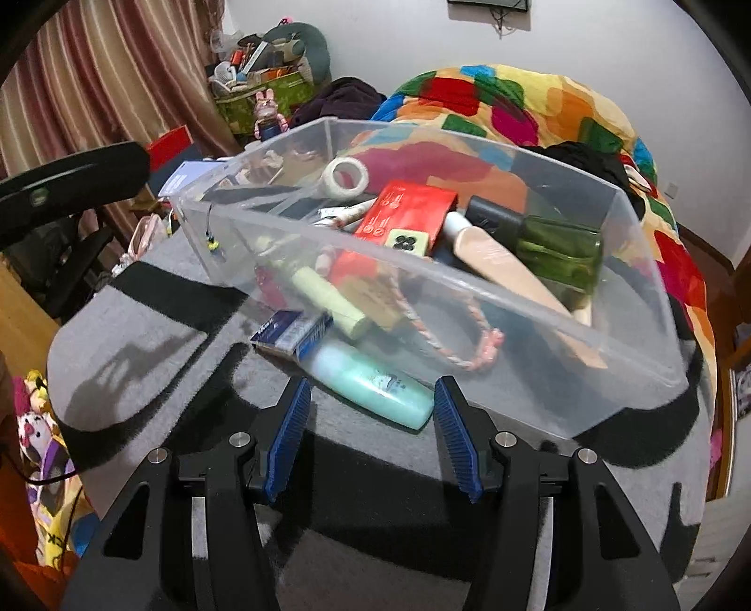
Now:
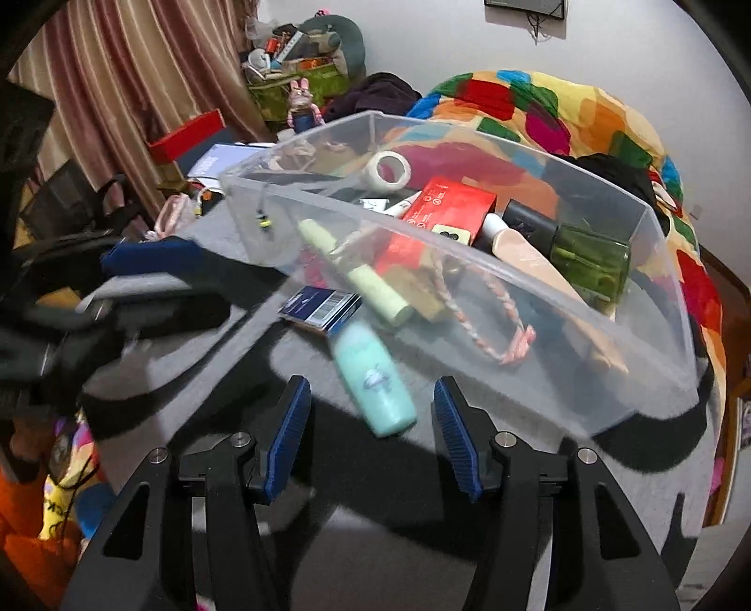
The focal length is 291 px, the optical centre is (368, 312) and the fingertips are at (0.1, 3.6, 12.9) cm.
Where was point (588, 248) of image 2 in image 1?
[558, 239]
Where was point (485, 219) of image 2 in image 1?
[445, 218]
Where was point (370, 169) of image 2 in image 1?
[326, 178]
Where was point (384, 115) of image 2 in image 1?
[338, 121]
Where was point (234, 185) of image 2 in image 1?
[184, 209]
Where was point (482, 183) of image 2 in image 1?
[447, 181]
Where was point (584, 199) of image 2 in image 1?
[553, 188]
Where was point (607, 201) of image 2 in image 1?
[576, 188]
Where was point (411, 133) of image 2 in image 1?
[376, 135]
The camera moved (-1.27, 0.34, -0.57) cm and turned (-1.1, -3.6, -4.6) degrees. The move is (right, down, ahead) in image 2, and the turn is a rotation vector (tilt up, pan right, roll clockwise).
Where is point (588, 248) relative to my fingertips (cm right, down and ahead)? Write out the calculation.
Same point in image 1: (558, 239)
Lens distortion: too large to triangulate
Depth ≈ 13.9 cm
Right of the camera ≈ 13.6 cm
Down from the camera ≈ -4.0 cm
Offset = (right, down, depth) − fingertips = (13.6, -4.0, 13.9) − (0.1, 3.6, 12.9) = (13.5, -7.6, 1.0) cm
Would the fingertips close on that exact spot? no
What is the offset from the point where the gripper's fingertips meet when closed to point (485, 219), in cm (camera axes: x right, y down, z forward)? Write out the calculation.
Same point in image 1: (445, 218)
Lens distortion: too large to triangulate
Depth ≈ 18.8 cm
Right of the camera ≈ 8.3 cm
Down from the camera ≈ -6.6 cm
Offset = (right, down, depth) − fingertips = (8.3, -6.6, 18.8) − (0.1, 3.6, 12.9) = (8.2, -10.2, 5.9) cm
Would the fingertips close on that exact spot? no
